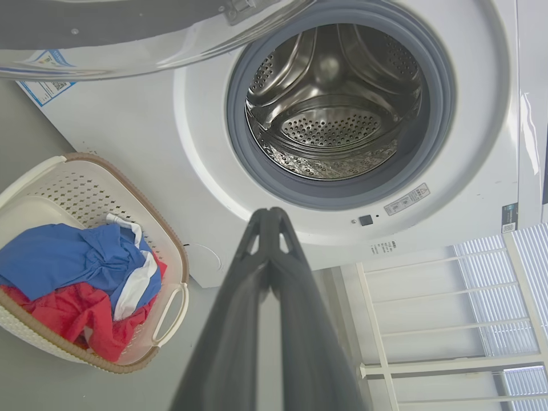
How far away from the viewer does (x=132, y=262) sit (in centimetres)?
46.5

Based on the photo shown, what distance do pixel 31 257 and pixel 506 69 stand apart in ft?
2.255

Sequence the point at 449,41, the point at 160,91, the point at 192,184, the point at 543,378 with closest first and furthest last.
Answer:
the point at 449,41, the point at 160,91, the point at 192,184, the point at 543,378

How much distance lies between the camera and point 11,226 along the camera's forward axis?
422 mm

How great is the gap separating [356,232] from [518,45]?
37.7cm

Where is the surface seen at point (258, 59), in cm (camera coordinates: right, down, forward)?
(-2.2, -21.0, 39.4)

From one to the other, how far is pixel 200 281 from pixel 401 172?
55.0cm

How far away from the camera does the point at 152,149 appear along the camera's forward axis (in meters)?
0.493

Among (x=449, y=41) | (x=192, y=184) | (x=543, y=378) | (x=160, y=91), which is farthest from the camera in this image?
(x=543, y=378)

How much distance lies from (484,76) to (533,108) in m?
0.089

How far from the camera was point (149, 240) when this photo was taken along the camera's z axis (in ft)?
1.768

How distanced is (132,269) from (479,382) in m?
2.028

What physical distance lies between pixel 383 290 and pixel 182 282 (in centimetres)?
171.5

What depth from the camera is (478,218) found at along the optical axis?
0.480m

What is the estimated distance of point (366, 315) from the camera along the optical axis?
194.1 centimetres

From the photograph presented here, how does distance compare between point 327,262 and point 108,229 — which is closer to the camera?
point 108,229

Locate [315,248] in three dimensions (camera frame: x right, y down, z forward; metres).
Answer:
(0.087, 0.091, 0.585)

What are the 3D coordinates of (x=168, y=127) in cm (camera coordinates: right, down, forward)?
(-17.5, -12.9, 46.0)

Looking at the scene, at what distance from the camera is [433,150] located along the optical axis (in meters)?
0.430

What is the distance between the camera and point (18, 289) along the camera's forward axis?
368 mm

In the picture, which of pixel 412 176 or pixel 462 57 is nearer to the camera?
pixel 462 57

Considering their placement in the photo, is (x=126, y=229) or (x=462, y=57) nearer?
(x=462, y=57)

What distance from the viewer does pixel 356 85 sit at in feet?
2.384
